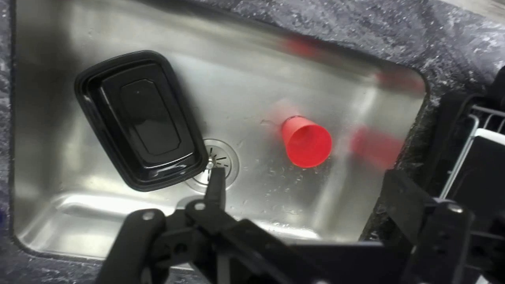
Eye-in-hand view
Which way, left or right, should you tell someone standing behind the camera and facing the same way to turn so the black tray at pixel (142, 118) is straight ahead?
left
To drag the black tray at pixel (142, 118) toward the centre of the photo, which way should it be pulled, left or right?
right
